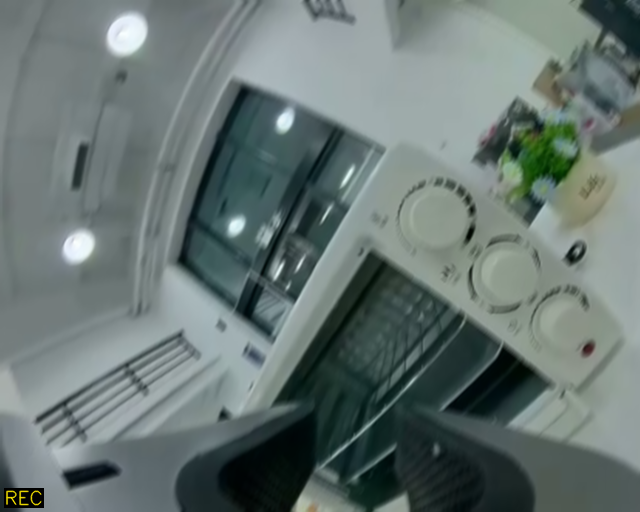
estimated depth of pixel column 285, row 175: 11.1 feet
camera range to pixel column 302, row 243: 11.2 feet
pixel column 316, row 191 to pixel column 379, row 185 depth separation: 10.1 feet
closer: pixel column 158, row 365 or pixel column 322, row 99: pixel column 322, row 99
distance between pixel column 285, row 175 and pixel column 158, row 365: 12.3 feet
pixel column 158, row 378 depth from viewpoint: 10.5 feet
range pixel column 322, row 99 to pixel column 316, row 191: 3.9 feet
